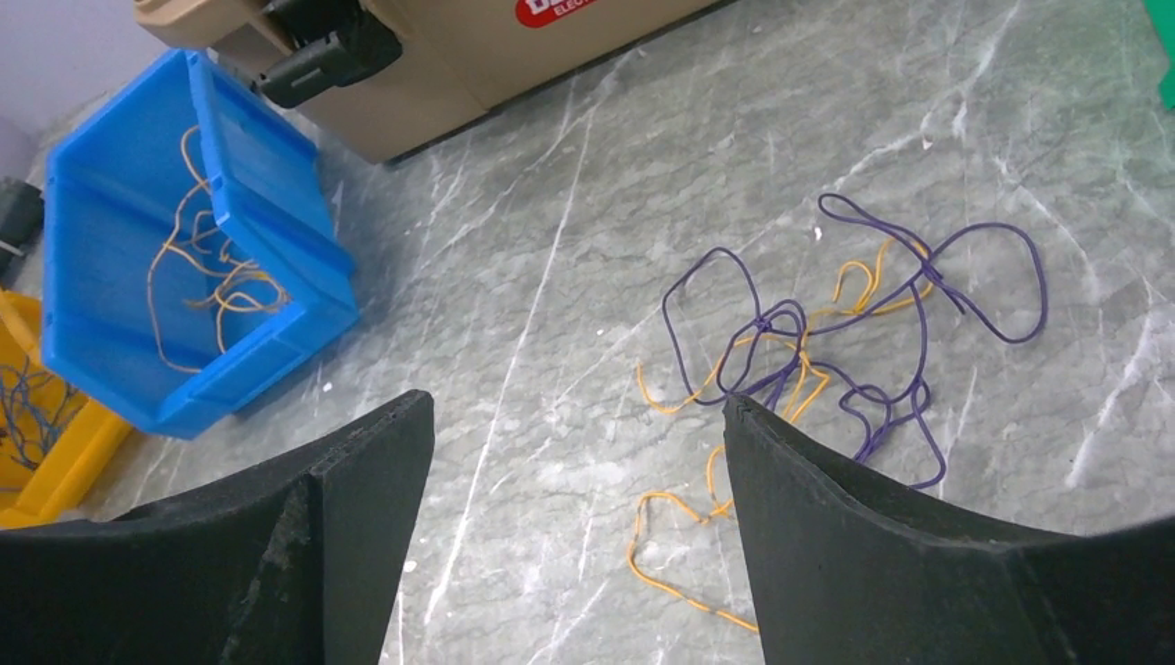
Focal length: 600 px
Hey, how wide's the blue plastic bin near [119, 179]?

242 mm

